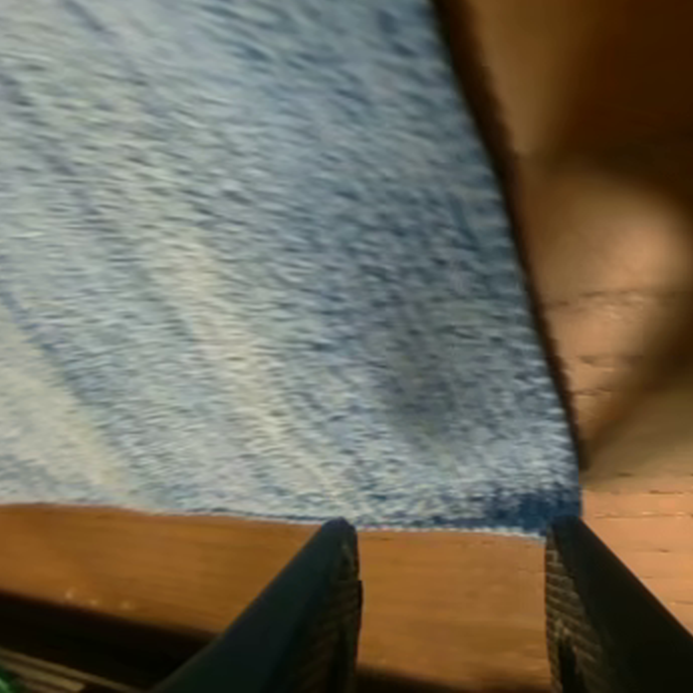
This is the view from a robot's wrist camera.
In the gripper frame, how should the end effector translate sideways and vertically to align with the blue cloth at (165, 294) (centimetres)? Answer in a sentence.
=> Move 4.6 centimetres to the left and 3.2 centimetres up.
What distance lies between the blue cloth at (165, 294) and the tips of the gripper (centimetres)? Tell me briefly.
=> roughly 6.2 centimetres
